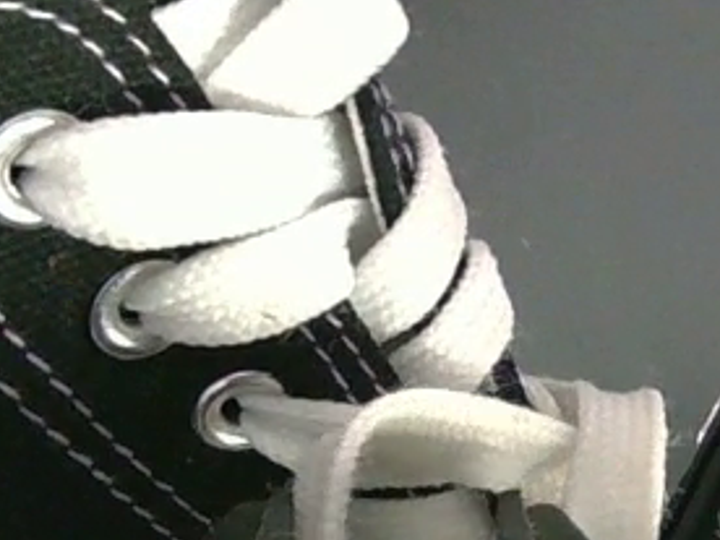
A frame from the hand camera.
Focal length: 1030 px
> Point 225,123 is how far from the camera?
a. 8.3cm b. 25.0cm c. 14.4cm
a
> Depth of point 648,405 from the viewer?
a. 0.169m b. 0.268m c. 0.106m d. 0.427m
c
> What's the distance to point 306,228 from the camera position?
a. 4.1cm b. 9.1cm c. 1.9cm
b
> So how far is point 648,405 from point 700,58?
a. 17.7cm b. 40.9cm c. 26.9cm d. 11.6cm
c
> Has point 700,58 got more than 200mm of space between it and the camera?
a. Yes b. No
a
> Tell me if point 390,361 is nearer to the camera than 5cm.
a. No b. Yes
a
